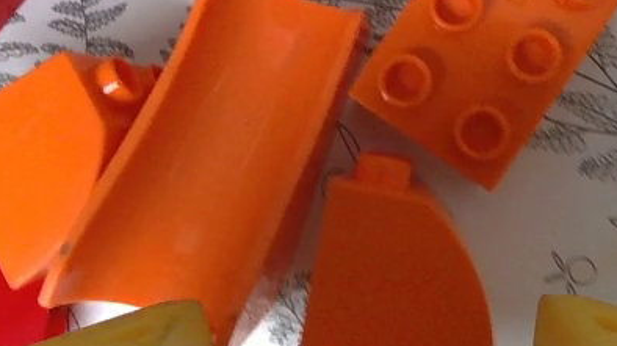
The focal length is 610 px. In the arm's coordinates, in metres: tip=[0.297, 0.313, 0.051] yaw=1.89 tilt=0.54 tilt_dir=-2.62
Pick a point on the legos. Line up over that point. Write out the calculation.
Legos: at (494, 54)
Going straight down, the gripper lands at: (375, 319)
Error right in the image ≈ 0.021 m
Error up in the image ≈ 0.044 m
Image right, in the arm's axes = (cos(yaw), sin(yaw)) = (cos(1.89), sin(1.89)) = (-0.314, 0.949)
Image up, in the arm's axes = (-sin(yaw), cos(yaw)) = (-0.949, -0.314)
Move = error right × image right + error up × image up = 0.021 × (-0.314, 0.949) + 0.044 × (-0.949, -0.314) = (-0.048, 0.006) m
Target = tip + move = (0.297, 0.313) + (-0.048, 0.006) = (0.249, 0.319) m
Distance to move = √((-0.048)² + 0.006²) = 0.048 m
Lined up before the move (within 0.02 m)? 0.048 ≥ 0.02, so no
